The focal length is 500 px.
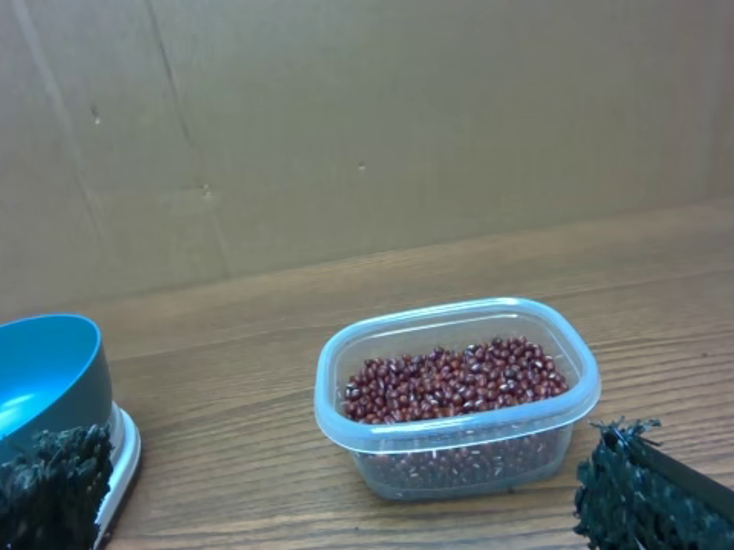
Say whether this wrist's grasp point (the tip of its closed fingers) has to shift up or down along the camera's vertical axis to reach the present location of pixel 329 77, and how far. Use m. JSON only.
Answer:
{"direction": "up", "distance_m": 0.258}

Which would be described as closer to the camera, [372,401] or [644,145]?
[372,401]

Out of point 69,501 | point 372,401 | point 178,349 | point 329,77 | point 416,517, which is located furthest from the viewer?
point 329,77

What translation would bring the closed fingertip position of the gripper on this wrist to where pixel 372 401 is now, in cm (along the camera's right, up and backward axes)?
(0.6, -4.6, -22.2)

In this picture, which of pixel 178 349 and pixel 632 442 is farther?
pixel 178 349

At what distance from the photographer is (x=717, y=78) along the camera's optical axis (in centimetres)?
57.5

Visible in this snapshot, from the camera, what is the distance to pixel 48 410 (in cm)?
27.0

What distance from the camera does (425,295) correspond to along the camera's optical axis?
0.526 m

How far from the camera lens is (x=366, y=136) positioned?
1.923 feet

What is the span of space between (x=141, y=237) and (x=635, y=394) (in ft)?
1.859

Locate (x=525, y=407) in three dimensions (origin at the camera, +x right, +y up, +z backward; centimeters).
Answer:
(8.2, -6.8, -25.8)

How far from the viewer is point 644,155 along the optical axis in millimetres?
610

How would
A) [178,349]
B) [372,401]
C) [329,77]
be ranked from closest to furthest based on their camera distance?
1. [372,401]
2. [178,349]
3. [329,77]

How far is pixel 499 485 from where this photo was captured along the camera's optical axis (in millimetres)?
289

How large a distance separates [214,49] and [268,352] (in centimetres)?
33.7

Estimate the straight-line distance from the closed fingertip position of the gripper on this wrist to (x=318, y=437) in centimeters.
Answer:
27.9

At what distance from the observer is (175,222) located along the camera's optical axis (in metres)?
0.620

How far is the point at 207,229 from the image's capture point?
62.6cm

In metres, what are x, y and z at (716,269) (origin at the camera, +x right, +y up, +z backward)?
(0.331, 0.005, -0.475)

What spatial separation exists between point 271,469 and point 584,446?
8.09 inches

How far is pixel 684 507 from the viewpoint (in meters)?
0.071

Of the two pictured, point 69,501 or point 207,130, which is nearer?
point 69,501

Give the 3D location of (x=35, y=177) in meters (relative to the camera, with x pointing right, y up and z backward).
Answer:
(-0.403, 0.118, -0.588)

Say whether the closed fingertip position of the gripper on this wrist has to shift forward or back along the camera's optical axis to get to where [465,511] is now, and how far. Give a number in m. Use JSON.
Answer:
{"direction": "forward", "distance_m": 0.193}

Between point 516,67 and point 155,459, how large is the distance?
0.531m

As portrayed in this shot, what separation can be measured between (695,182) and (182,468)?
25.98 inches

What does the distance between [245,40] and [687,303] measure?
50.8 centimetres
